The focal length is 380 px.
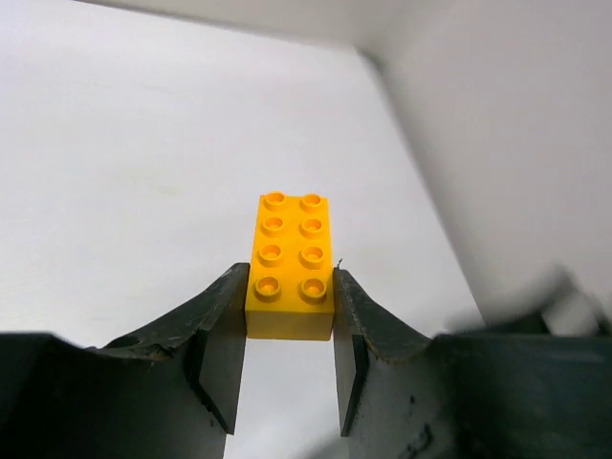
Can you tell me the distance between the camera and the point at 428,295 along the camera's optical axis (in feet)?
2.316

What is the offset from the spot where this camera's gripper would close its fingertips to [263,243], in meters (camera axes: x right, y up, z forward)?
(-0.011, 0.012, 0.001)

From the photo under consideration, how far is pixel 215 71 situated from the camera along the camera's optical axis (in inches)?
24.73

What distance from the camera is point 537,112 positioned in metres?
0.669

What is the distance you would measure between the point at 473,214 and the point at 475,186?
0.196 ft

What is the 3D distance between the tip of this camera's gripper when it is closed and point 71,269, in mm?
368

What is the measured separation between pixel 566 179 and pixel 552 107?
0.128 meters

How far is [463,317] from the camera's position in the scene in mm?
734

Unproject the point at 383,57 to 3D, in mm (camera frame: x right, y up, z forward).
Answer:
(192, 432, 920)

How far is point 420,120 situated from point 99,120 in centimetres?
66.8

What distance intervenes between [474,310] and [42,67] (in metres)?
0.828

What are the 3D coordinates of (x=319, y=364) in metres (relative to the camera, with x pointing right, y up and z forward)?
(0.020, -0.188, 0.534)

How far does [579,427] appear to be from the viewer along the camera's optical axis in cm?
2.9

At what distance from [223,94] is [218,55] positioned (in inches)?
3.21

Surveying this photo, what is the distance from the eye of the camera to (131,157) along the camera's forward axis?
0.496 m

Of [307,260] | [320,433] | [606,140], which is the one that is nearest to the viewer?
[307,260]

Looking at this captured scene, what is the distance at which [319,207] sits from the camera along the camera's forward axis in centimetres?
16.7

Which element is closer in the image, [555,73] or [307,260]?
[307,260]

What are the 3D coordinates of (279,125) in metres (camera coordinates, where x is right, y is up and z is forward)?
(-0.046, 0.189, 0.662)

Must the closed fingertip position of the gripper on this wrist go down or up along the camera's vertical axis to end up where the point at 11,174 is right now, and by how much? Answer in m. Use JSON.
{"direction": "up", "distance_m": 0.082}

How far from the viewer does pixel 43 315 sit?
385 millimetres

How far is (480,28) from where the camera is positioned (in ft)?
2.375

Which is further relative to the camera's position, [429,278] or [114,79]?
[429,278]

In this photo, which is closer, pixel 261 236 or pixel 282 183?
pixel 261 236

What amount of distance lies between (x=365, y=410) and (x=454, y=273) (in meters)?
0.773

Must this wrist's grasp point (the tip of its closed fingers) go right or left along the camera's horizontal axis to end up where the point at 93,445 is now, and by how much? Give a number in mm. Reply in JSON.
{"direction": "left", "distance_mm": 20}

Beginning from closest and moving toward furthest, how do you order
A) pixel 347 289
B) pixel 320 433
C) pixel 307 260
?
1. pixel 347 289
2. pixel 307 260
3. pixel 320 433
